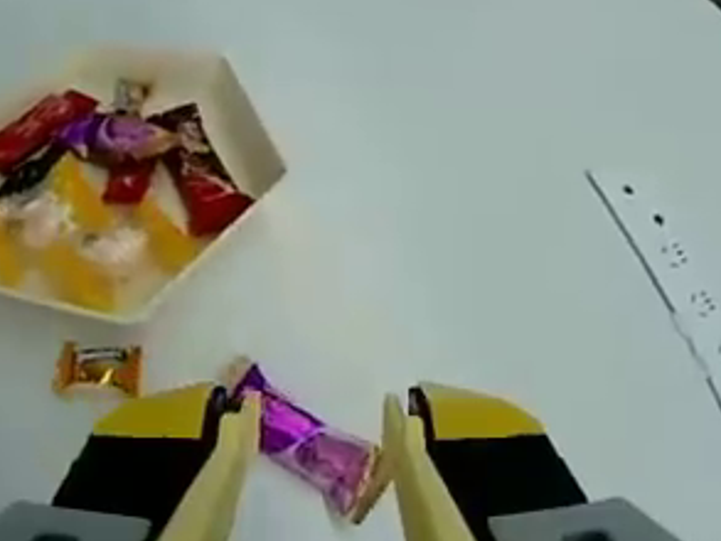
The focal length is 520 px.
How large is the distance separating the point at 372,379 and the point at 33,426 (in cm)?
16.4

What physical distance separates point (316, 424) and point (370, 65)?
286 mm

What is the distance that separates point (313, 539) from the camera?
0.674ft

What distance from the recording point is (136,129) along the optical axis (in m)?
0.26

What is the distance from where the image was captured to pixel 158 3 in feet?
1.29

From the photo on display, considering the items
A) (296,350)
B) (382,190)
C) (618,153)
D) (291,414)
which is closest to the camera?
(291,414)

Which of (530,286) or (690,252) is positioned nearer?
(530,286)

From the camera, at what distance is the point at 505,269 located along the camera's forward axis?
0.30 meters

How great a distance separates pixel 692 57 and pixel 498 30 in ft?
0.99

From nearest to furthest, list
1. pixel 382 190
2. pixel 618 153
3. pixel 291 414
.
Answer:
pixel 291 414, pixel 382 190, pixel 618 153

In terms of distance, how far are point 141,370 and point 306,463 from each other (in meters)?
0.09

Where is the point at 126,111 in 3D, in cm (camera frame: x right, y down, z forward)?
(-14.8, -9.6, 29.4)

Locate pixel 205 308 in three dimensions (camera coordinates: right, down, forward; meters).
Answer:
(-0.077, 0.021, 0.255)

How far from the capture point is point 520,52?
0.44 metres

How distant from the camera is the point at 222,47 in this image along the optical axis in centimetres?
37.0

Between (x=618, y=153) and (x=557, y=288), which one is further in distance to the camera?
(x=618, y=153)

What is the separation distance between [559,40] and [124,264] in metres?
0.46

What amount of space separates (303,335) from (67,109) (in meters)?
0.21

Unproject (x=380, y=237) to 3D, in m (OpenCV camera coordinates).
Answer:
(0.011, -0.019, 0.298)

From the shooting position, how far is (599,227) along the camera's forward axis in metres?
0.33

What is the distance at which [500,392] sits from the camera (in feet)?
0.85

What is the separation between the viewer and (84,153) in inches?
10.62

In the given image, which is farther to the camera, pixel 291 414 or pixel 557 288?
pixel 557 288
